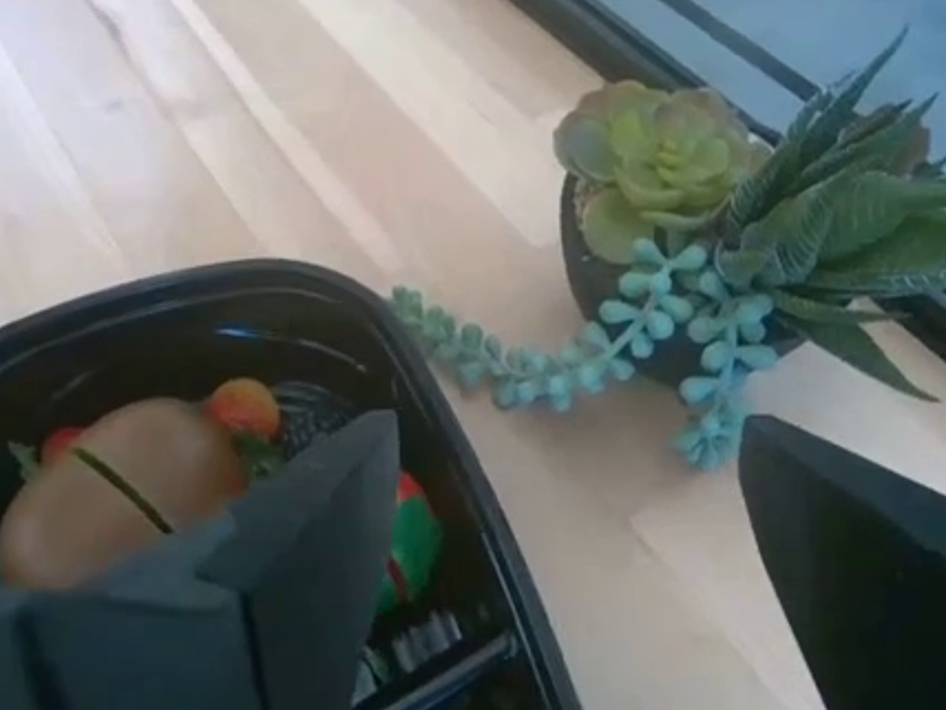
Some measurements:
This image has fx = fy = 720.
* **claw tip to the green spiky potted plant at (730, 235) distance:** 12 centimetres
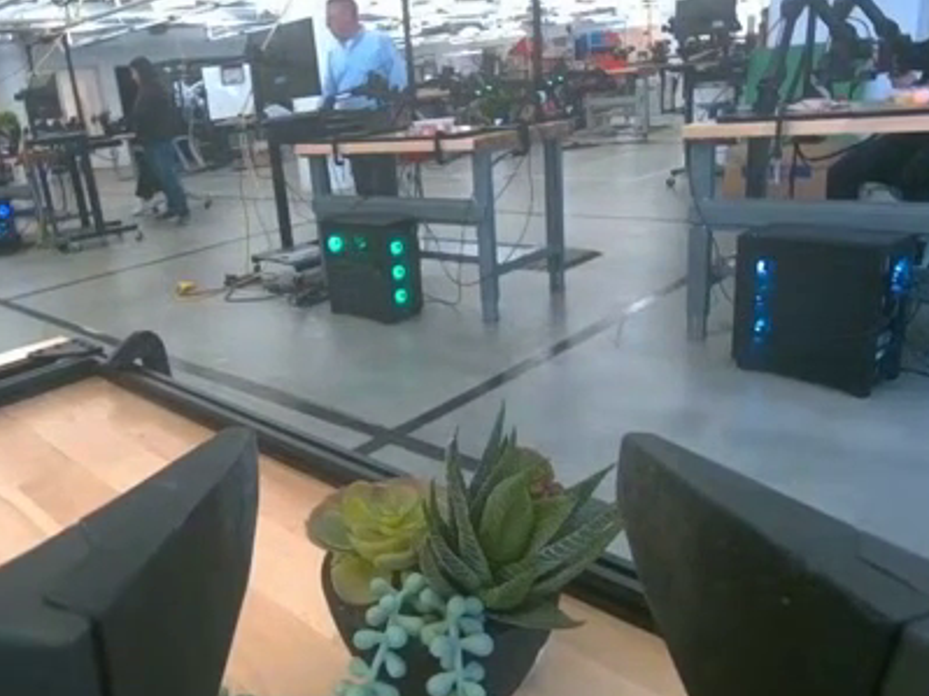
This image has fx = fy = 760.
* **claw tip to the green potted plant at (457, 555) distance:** 19 centimetres
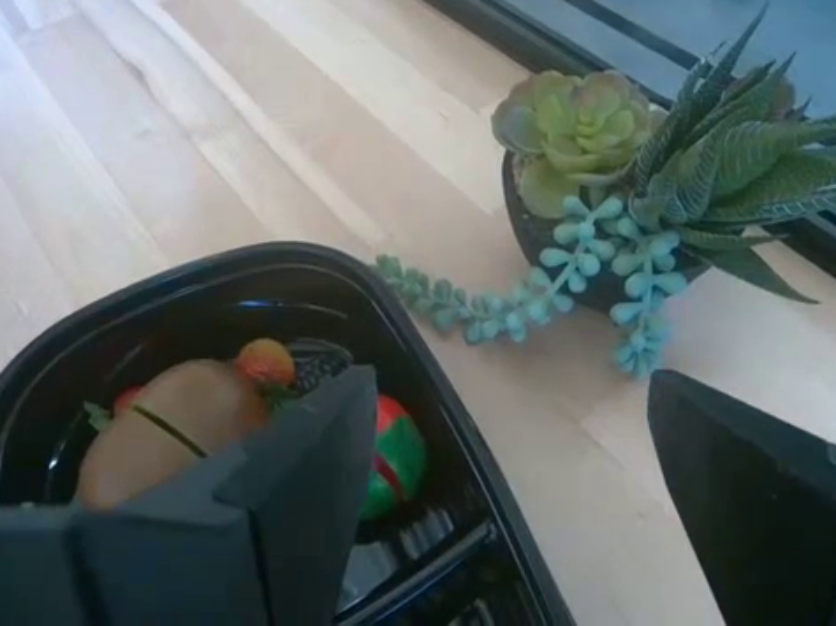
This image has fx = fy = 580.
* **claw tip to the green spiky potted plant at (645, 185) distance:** 12 centimetres
